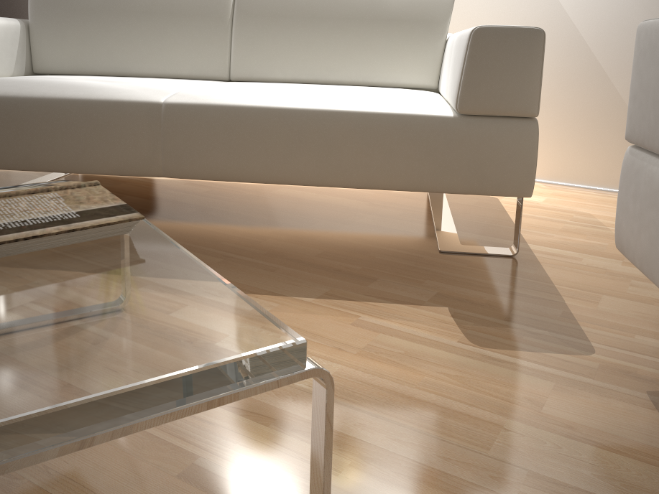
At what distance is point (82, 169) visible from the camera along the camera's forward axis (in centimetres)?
154

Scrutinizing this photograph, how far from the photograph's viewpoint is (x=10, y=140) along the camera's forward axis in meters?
1.54

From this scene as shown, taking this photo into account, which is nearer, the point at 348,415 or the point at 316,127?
the point at 348,415

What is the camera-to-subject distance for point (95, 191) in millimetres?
919

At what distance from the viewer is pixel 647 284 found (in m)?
1.47

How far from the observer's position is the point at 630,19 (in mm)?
2222

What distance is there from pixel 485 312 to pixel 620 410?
0.36 m

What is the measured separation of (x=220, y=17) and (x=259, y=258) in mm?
916

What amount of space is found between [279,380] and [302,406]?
0.38m

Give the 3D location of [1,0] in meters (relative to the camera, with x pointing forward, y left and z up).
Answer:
(4.10, 2.22, 1.66)

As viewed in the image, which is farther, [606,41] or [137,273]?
[606,41]

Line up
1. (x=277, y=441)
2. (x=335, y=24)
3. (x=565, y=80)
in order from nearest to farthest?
(x=277, y=441) < (x=335, y=24) < (x=565, y=80)

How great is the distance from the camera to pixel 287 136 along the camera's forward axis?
57.3 inches

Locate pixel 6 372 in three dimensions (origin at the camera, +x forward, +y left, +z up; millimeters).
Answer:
(531, 260, -99)

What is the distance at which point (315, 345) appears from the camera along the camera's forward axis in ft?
3.75

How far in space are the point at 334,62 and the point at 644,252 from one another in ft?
4.19

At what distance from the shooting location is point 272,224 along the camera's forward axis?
6.09 ft

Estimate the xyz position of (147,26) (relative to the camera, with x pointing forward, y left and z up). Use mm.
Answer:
(2026, 608, 730)

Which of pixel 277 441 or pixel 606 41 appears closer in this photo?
pixel 277 441

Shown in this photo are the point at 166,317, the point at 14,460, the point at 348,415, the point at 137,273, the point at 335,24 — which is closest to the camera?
the point at 14,460

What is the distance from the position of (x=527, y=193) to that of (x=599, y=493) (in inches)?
30.6

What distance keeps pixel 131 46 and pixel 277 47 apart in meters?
0.49

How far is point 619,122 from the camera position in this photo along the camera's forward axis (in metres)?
2.34
